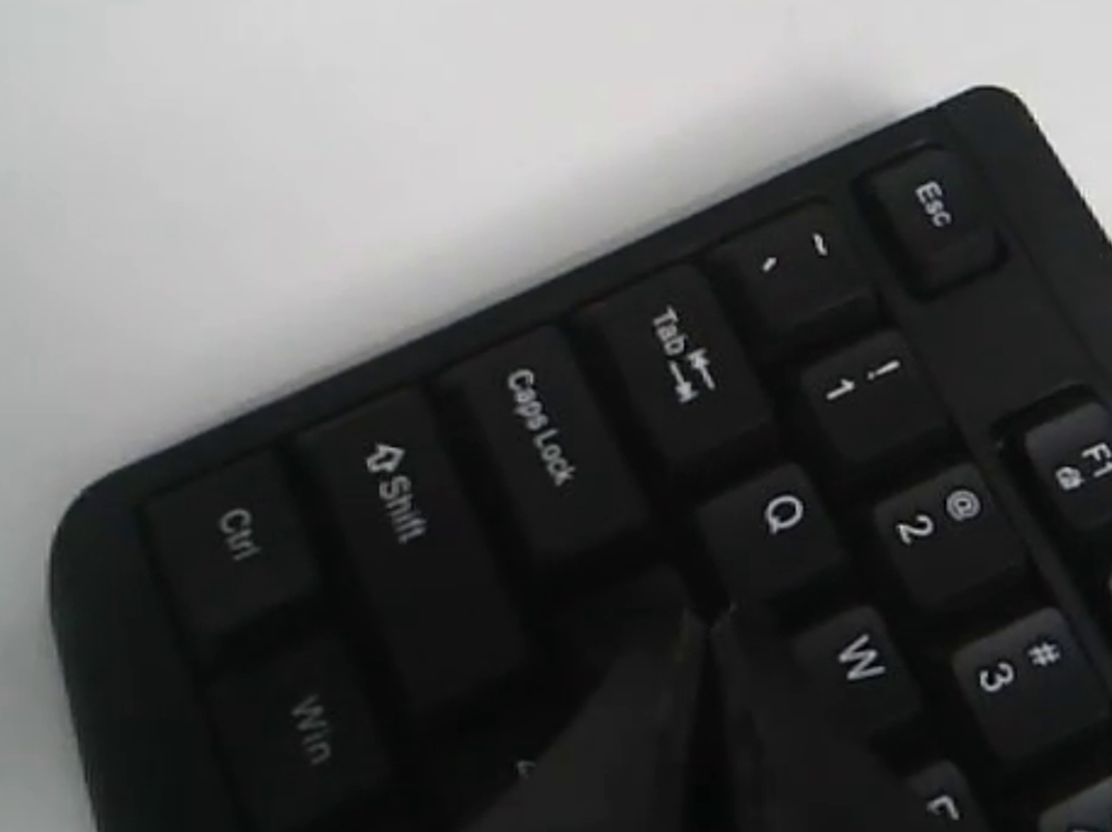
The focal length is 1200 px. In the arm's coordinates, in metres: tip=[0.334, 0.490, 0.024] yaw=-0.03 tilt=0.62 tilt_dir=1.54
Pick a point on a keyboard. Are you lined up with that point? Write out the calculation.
Keyboard: at (877, 405)
Going straight down, the gripper lands at: (695, 758)
Gap right in the image ≈ 0.021 m
Gap up in the image ≈ 0.042 m
Image right, in the arm's axes = (cos(yaw), sin(yaw)) = (cos(-0.03), sin(-0.03)) = (1.000, -0.030)
Image up, in the arm's axes = (-sin(yaw), cos(yaw)) = (0.030, 1.000)
Move = gap right × image right + gap up × image up = 0.021 × (1.000, -0.030) + 0.042 × (0.030, 1.000) = (0.022, 0.041) m
Target = tip + move = (0.334, 0.490) + (0.022, 0.041) = (0.356, 0.531) m
Length of the move = √(0.022² + 0.041²) = 0.047 m
Lined up (within 0.02 m)? 0.047 ≥ 0.02, so no
